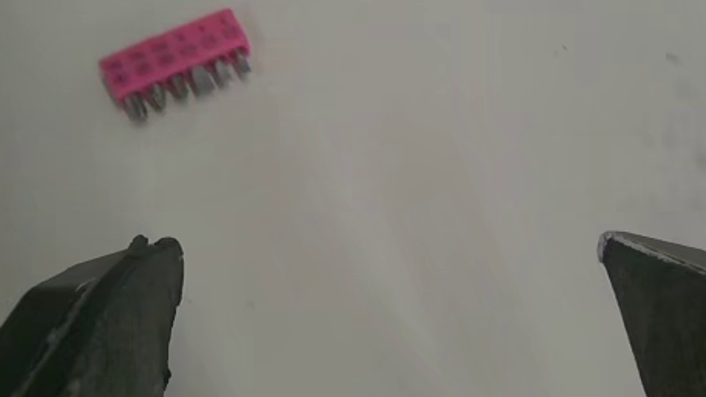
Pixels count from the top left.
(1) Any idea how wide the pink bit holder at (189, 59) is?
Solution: 0.9 inches
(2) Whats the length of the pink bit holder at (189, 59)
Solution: 1.9 inches
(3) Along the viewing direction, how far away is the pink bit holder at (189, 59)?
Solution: 8.0 inches
